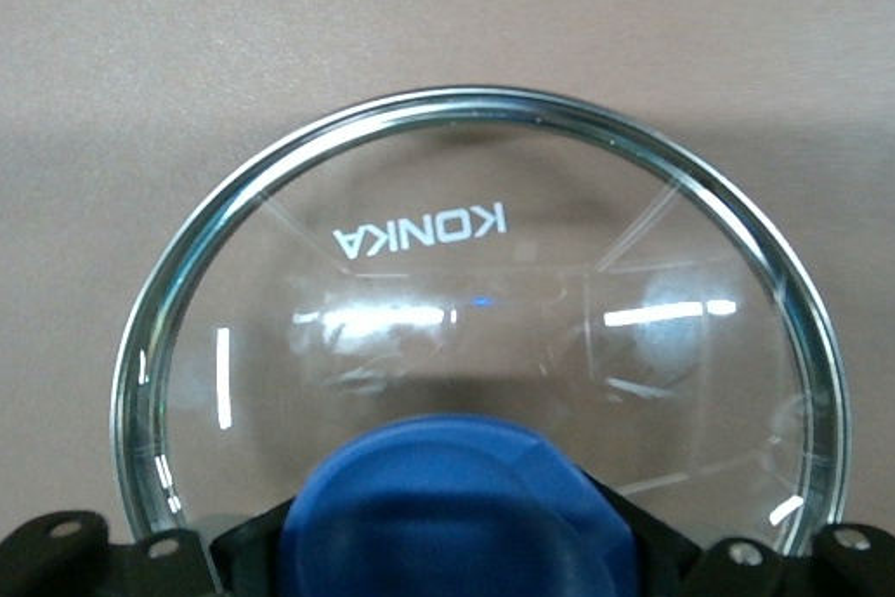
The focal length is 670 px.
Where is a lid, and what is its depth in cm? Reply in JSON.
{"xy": [505, 254], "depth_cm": 19.8}
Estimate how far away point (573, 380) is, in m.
0.206
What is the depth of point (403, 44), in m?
0.192
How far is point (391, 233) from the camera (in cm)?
19.7
